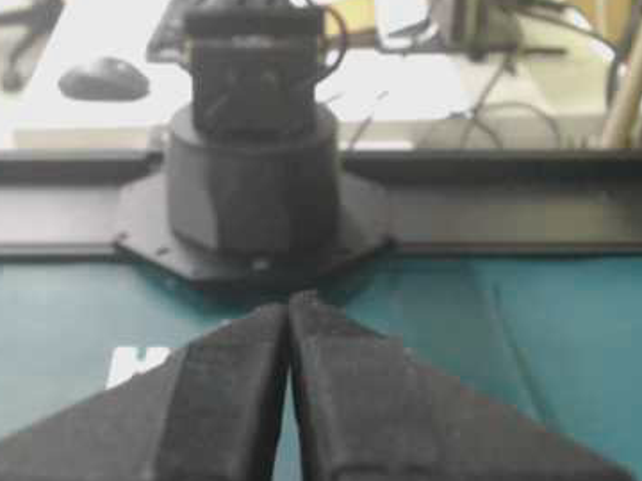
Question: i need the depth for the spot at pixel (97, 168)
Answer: About 800 mm from the camera.

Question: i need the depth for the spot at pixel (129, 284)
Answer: About 659 mm from the camera.

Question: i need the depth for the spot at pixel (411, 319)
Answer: About 628 mm from the camera.

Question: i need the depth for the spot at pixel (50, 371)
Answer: About 575 mm from the camera.

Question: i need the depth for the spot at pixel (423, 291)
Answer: About 658 mm from the camera.

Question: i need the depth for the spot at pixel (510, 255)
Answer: About 702 mm from the camera.

